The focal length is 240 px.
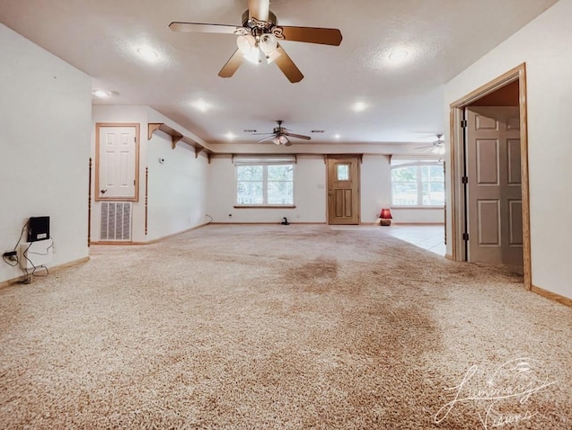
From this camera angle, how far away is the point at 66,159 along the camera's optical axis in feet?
9.00

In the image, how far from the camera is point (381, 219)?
23.9ft

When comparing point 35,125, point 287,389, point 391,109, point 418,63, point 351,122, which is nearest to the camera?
point 287,389

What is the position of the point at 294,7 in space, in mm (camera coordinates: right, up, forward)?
(72, 1680, 1955)

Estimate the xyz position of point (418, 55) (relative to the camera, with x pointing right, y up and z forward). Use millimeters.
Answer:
(1453, 1744, 2638)

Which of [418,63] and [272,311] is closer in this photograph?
[272,311]

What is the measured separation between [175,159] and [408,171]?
6.69 m

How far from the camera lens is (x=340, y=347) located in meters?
1.16

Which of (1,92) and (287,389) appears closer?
(287,389)

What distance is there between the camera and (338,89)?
358 cm

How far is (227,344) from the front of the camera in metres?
1.20

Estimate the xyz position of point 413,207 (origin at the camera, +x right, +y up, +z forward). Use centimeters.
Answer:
(395, 24, 747)

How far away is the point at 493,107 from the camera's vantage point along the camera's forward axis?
2955mm

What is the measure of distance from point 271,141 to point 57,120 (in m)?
4.32

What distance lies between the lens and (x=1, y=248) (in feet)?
6.96

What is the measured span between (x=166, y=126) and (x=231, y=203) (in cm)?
338

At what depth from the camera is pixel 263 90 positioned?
3.60m

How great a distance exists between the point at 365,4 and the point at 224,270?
2655 millimetres

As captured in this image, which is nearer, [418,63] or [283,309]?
[283,309]

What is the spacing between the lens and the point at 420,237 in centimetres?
503

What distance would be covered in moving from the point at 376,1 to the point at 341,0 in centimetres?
28

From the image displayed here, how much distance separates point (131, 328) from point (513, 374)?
5.98ft

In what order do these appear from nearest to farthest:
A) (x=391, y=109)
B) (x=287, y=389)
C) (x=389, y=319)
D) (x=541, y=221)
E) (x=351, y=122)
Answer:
(x=287, y=389) → (x=389, y=319) → (x=541, y=221) → (x=391, y=109) → (x=351, y=122)
